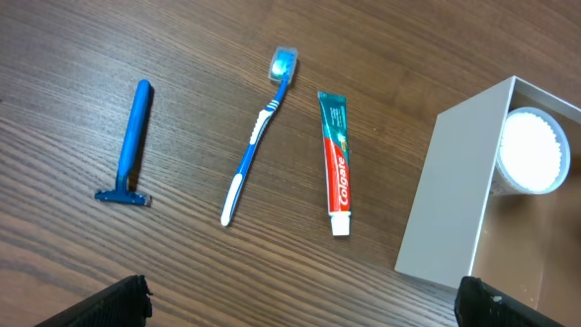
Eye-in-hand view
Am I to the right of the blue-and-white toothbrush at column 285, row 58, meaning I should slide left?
Yes
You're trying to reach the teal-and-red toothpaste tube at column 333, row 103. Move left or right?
Right
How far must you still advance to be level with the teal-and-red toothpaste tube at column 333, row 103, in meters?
0.255 m
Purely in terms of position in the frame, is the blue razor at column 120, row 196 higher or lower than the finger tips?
Higher
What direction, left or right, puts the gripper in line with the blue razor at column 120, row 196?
Left
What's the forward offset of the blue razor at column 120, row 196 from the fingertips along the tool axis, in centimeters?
16.6 cm
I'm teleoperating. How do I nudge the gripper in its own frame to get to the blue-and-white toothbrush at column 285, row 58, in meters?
Left 0.019 m / up 0.039 m / forward 0.268 m
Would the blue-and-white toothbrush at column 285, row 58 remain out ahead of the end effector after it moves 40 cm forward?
No
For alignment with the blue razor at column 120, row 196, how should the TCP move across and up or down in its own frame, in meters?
Left 0.156 m / down 0.061 m
